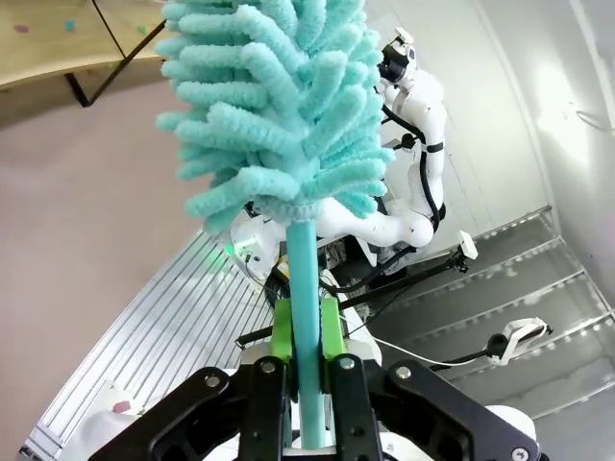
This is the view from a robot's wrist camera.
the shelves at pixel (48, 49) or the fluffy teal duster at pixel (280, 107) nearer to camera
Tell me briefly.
Looks like the fluffy teal duster.
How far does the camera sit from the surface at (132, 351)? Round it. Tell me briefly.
Its depth is about 69cm.
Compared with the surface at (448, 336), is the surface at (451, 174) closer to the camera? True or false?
false
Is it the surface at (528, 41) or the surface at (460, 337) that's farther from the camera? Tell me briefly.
The surface at (460, 337) is more distant.
